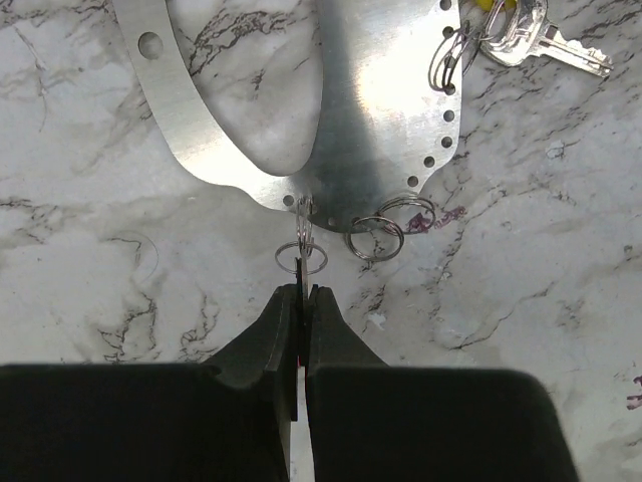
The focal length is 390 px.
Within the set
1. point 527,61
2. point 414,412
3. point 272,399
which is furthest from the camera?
point 527,61

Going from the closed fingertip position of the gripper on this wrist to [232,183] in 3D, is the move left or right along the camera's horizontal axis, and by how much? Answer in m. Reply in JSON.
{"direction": "left", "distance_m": 0.030}

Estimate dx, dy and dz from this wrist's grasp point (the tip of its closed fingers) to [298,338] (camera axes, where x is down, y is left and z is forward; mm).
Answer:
(8, 1, -37)

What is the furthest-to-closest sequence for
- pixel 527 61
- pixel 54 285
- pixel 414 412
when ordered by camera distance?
pixel 54 285, pixel 527 61, pixel 414 412

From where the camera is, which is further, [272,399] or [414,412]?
[272,399]

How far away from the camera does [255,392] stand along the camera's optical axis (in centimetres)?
4.9

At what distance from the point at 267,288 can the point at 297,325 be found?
61 millimetres

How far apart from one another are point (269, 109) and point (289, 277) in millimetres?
69

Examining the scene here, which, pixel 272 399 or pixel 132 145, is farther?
pixel 132 145

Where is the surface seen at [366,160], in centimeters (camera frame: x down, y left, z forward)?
(-3.4, -1.7, 15.7)

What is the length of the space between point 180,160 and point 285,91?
5.0cm

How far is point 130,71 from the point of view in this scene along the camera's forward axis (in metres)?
0.149

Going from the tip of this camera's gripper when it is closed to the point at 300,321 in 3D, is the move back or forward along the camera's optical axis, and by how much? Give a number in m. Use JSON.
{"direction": "back", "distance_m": 0.030}

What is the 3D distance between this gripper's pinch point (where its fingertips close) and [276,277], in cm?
2.6

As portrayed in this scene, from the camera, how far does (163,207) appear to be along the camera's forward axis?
162 mm

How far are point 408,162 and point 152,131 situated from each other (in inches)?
4.03

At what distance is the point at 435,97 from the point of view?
15.1 centimetres

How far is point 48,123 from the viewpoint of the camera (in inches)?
6.04

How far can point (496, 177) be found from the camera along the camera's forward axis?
0.523ft

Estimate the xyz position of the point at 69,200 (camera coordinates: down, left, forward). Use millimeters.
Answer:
(-19, 106, 161)

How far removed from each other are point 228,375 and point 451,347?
0.446 ft

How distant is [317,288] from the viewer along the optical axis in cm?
13.8

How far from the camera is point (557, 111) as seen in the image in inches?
6.02

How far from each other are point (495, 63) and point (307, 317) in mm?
118

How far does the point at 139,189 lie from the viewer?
16.0 centimetres

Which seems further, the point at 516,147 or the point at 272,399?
the point at 516,147

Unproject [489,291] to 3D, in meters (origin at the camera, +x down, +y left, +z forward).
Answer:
(0.020, -0.072, 0.172)
